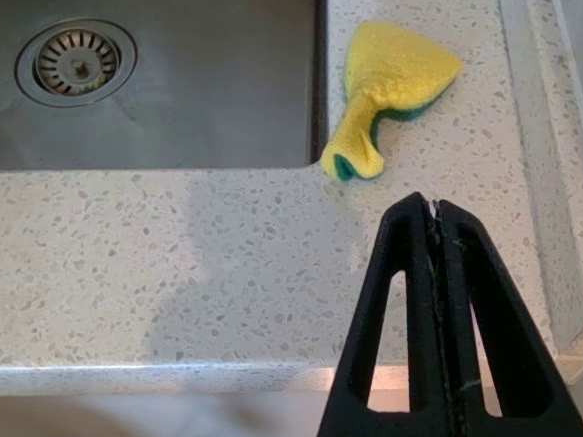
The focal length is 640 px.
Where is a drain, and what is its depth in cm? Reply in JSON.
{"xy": [76, 58], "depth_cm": 64.3}
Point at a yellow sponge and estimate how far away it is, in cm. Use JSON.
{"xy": [401, 68], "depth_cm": 34.7}
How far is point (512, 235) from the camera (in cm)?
31.9
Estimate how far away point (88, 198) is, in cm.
32.3
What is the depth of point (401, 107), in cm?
34.5
